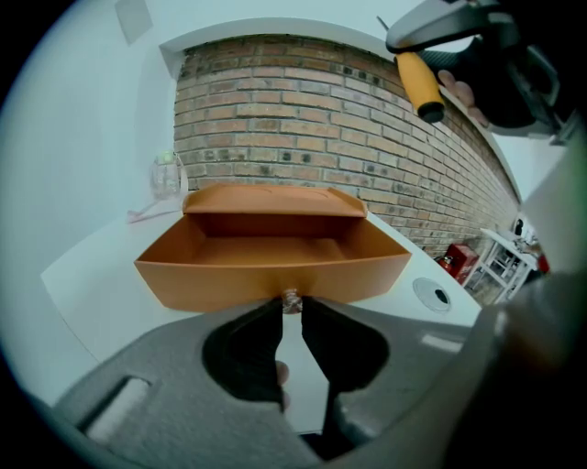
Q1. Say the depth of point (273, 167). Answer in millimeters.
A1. ~524mm.

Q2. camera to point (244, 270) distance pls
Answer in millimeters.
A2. ~100mm.

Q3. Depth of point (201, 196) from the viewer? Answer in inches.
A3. ~6.7in.

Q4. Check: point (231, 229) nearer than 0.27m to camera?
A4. Yes.

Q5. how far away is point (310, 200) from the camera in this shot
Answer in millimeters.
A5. ~210mm.

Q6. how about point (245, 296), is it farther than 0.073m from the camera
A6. Yes.

